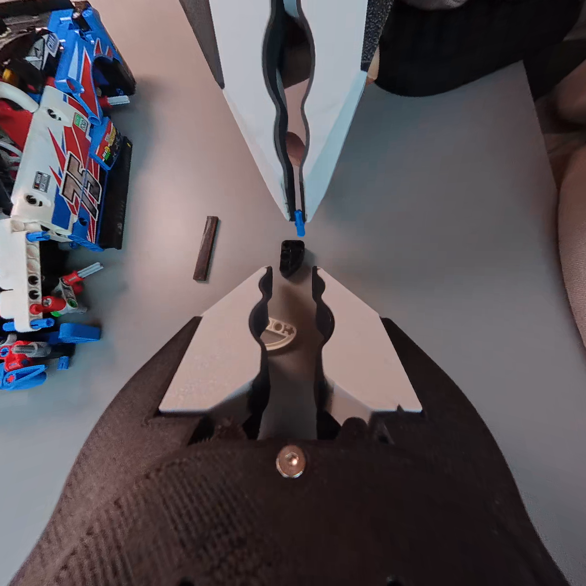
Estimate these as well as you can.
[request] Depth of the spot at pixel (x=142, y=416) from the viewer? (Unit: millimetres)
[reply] Its depth is about 62 millimetres.
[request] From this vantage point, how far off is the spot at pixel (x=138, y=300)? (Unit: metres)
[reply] About 0.166 metres.
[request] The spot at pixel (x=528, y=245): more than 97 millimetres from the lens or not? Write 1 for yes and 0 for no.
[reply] 1
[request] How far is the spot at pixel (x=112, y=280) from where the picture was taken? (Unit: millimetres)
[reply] Looks like 171 millimetres.
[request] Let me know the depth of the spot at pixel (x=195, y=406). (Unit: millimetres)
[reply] The spot at pixel (x=195, y=406) sits about 64 millimetres away.
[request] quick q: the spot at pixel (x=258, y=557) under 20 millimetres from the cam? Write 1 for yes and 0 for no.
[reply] 0
